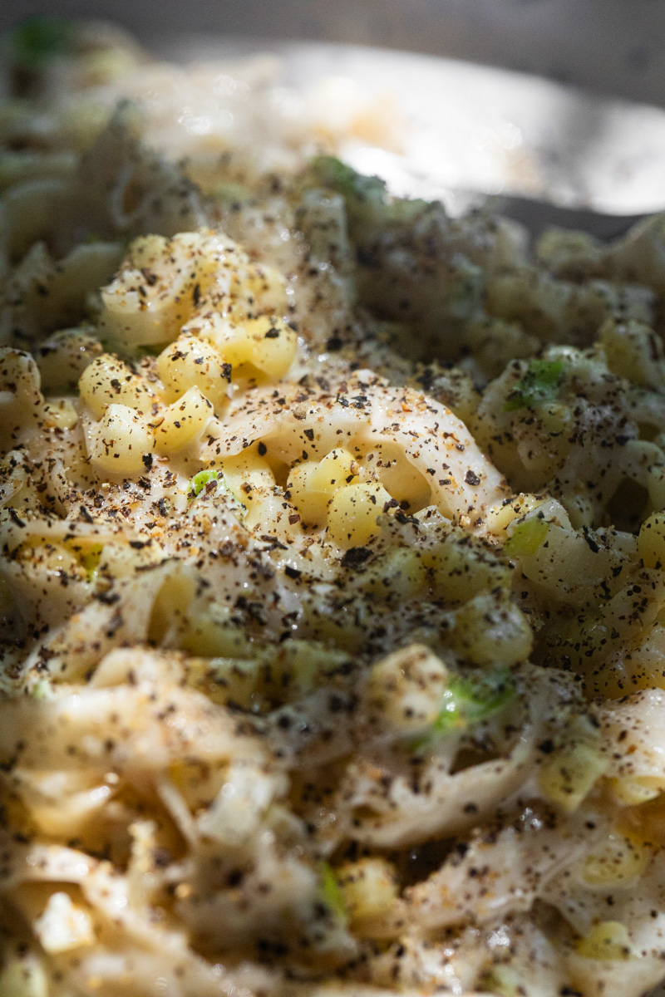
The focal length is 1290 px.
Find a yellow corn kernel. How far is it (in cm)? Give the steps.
Position in the image: (253, 343)
Edges: (200, 329), (294, 354)
Size in pixels = sqrt((294 - 200)^2 + (354 - 329)^2) = 97 px
Actual size: about 1.2 cm
Distance from the camera = focal length * actual size / size in pixels = 1290 * 1.2 / 97 = 16.0 cm
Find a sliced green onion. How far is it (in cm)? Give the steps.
Position in the image: (469, 704)
Edges: (410, 746), (510, 676)
Size in pixels = sqrt((510 - 410)^2 + (746 - 676)^2) = 122 px
Actual size: about 1.2 cm
Distance from the camera = focal length * actual size / size in pixels = 1290 * 1.2 / 122 = 12.7 cm
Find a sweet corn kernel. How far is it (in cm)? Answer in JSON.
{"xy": [409, 687], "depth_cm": 12.3}
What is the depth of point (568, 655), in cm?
14.6
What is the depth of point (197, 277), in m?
0.162
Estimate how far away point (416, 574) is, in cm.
13.9
